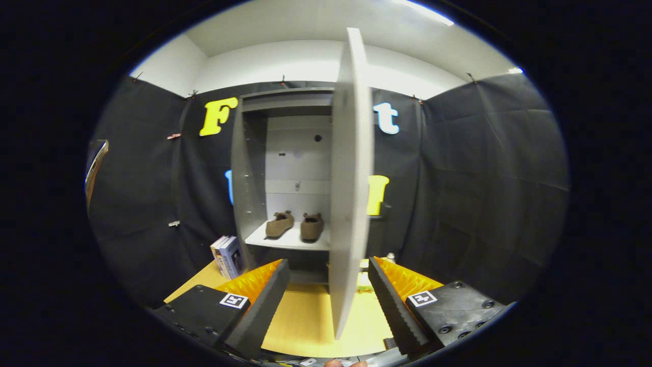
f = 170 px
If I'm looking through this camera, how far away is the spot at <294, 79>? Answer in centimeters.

It's about 92.1 cm away.

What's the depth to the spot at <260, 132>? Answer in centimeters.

It's about 67.9 cm away.

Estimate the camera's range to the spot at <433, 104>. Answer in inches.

Looks like 38.1 in.

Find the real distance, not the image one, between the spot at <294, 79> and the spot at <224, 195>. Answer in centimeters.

Roughly 103.5 cm in a straight line.

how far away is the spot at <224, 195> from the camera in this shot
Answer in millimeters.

Close to 906 mm.

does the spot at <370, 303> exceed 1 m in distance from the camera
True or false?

False

